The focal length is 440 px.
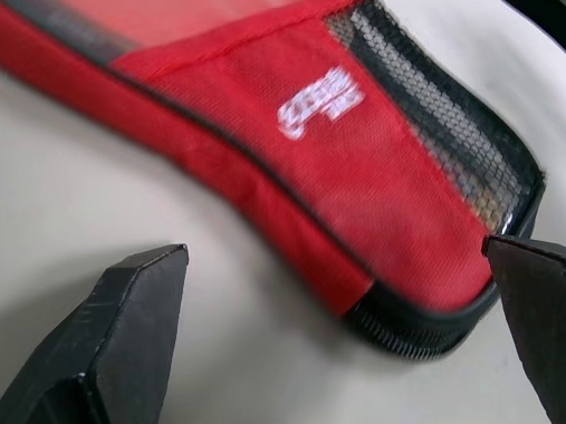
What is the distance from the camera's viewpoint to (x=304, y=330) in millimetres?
115

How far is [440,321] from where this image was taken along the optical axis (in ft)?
0.399

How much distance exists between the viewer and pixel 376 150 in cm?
15.0

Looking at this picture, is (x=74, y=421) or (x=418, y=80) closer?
(x=74, y=421)

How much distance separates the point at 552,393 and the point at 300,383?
5.5cm

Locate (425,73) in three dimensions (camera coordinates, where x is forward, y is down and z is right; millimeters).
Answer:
(192, -61, 63)

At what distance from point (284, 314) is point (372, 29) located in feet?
0.460

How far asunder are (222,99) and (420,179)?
73 millimetres

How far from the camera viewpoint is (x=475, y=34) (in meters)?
0.347

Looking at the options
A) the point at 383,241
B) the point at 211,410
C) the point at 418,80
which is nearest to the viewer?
the point at 211,410

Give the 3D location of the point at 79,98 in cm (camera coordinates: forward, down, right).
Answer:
(11.1, -2.9, -5.1)

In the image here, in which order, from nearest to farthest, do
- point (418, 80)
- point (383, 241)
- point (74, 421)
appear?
point (74, 421) < point (383, 241) < point (418, 80)

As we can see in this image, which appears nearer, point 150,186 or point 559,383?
point 559,383

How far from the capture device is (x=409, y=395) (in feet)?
0.402

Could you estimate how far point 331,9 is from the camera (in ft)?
0.610

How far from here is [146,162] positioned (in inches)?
4.58

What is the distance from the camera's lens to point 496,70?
0.325m

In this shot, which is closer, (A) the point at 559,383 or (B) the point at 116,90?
(A) the point at 559,383

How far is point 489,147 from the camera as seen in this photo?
0.180 metres

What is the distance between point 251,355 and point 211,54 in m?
0.087

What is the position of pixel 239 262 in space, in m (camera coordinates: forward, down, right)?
(0.116, 0.013, -0.011)

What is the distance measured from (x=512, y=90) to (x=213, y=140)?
0.285m
